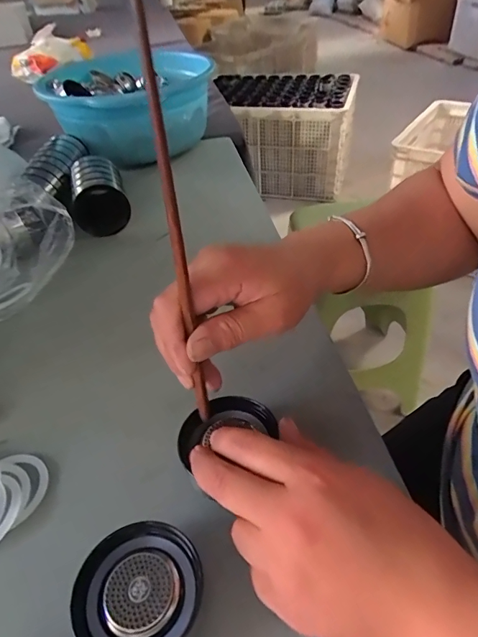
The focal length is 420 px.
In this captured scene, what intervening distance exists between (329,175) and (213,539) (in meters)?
1.907

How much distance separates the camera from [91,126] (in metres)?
0.625

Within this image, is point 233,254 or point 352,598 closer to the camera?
point 352,598

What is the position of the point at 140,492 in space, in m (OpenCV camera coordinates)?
(-0.069, 0.122, 0.293)

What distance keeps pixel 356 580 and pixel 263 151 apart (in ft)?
6.371

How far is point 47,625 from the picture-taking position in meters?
0.241

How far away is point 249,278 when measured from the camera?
10.19 inches

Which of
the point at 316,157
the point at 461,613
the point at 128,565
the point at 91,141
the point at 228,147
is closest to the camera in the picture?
the point at 461,613

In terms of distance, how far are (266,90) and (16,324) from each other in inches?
75.75

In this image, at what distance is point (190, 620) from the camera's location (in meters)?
0.218

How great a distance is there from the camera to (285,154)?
6.304ft

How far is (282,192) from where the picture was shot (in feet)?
6.477

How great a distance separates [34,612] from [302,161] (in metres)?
1.928

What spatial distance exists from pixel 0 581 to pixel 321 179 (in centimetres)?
193.7

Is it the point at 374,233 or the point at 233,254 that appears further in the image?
the point at 374,233

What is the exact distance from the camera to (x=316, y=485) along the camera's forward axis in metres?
0.211

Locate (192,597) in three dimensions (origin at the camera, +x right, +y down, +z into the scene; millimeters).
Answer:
(-25, 150, 225)

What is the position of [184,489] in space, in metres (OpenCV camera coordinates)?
(-0.038, 0.118, 0.289)

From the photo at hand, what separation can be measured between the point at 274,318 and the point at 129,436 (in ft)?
0.503

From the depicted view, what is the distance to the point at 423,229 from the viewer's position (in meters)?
0.366

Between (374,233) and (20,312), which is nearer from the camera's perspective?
(374,233)

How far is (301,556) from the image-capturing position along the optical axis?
19.5 cm

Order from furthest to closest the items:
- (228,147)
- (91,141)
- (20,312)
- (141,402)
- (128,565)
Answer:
(228,147) → (91,141) → (20,312) → (141,402) → (128,565)
